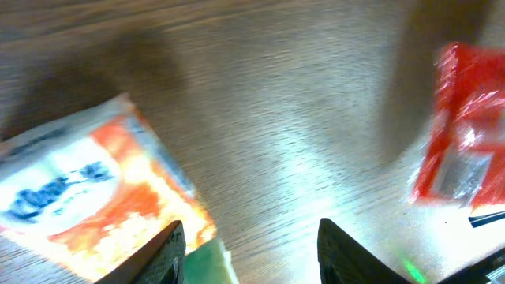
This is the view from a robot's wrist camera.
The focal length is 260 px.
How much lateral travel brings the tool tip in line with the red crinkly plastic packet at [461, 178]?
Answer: Should be 5.6 inches to the right.
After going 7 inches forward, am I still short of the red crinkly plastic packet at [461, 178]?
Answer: no
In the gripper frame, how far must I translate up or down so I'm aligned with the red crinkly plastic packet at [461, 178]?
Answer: It's 1.0 inches down in the gripper's frame.
